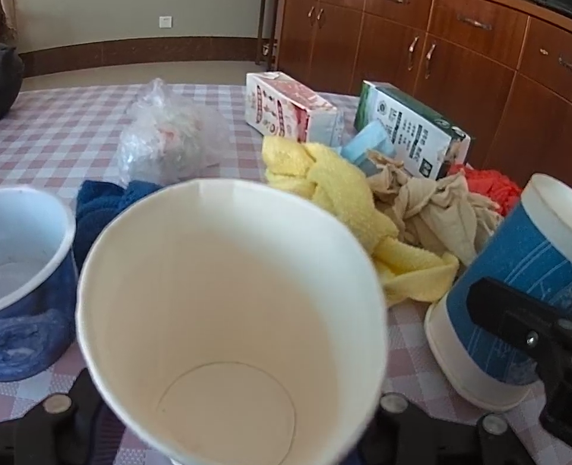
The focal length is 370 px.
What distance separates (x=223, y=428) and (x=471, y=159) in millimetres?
1121

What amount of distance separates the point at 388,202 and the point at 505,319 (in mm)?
112

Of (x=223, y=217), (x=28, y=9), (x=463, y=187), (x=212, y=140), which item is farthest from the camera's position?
(x=28, y=9)

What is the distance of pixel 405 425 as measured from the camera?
7.3 cm

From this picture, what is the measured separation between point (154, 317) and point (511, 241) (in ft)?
0.426

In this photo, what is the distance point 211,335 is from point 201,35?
2.618 metres

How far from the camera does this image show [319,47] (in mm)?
1640

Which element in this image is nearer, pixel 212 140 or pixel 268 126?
pixel 212 140

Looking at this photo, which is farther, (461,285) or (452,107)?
(452,107)

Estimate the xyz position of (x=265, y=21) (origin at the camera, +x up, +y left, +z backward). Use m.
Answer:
(1.457, 0.088, -2.208)

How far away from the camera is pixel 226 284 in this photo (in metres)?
0.110

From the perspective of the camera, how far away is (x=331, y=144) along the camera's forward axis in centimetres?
26.9

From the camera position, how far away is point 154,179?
0.214 metres

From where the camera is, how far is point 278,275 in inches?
4.21

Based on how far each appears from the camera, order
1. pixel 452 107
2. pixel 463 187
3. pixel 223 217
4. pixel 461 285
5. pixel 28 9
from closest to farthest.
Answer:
pixel 223 217
pixel 461 285
pixel 463 187
pixel 452 107
pixel 28 9

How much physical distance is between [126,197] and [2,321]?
7.4cm

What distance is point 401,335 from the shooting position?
0.169 meters

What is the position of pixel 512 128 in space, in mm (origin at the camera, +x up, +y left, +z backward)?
(286, -652, -850)

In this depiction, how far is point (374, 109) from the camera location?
1.115 ft

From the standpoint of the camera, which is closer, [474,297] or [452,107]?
[474,297]

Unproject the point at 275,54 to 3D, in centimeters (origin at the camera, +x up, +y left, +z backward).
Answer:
(110.8, 3.1, -207.8)

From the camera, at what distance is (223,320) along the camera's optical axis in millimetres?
117

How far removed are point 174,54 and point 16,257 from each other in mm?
2536
